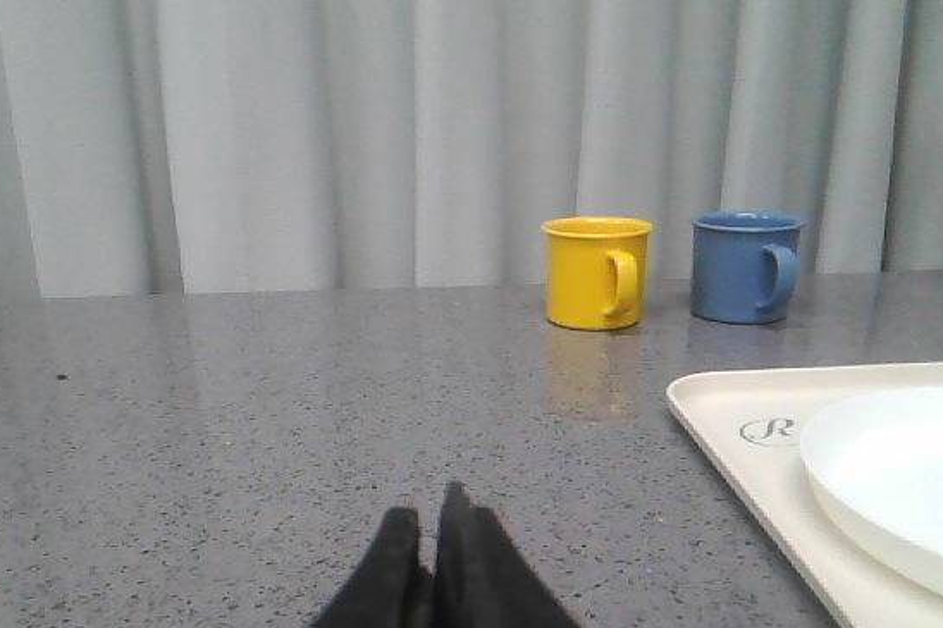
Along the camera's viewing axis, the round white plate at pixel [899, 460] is 0.366 m out.
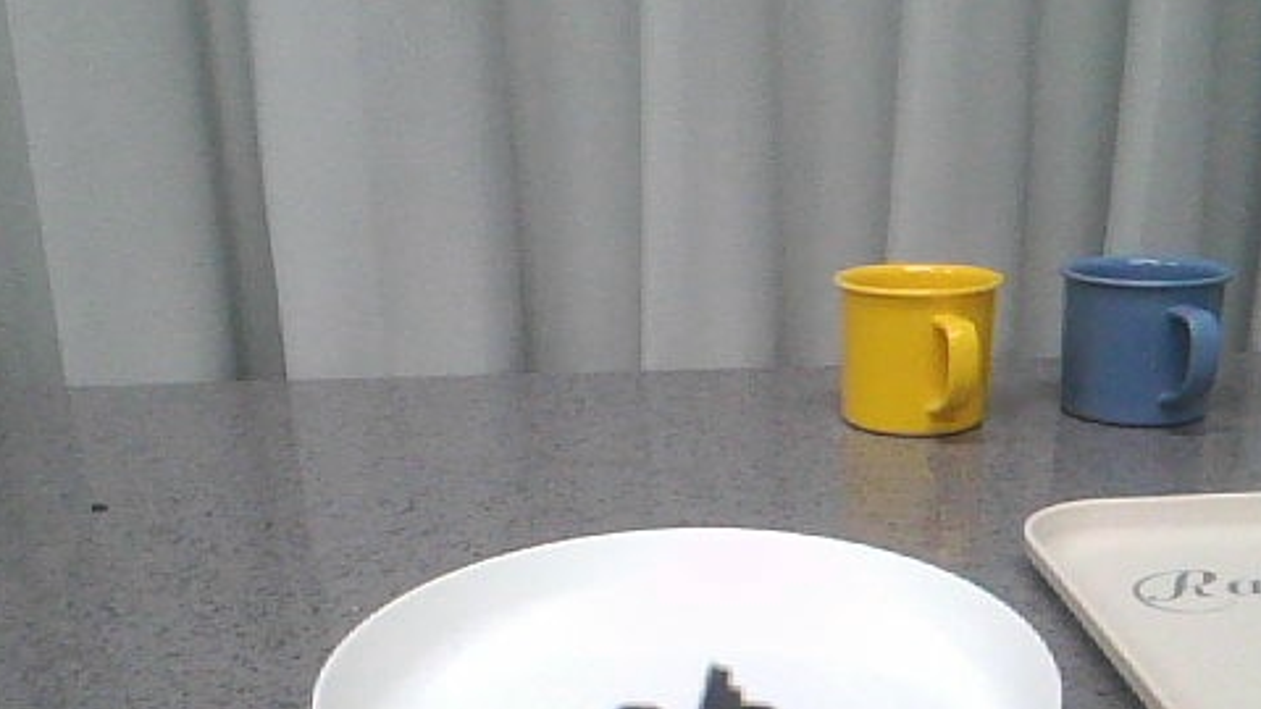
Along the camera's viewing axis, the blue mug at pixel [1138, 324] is 0.565 m out.
